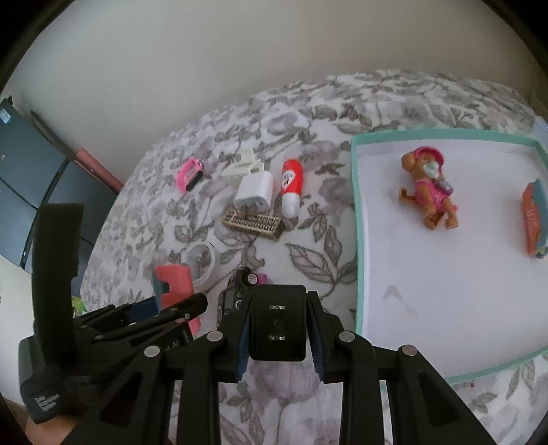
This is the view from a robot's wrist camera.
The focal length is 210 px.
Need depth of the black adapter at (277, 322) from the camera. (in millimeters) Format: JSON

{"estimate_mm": 95}

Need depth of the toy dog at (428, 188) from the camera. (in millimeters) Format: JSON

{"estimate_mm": 141}

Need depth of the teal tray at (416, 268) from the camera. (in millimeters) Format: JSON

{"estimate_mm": 144}

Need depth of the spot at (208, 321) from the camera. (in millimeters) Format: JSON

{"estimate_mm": 213}

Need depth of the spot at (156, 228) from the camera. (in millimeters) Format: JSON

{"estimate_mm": 357}

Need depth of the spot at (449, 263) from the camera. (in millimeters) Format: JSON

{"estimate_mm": 131}

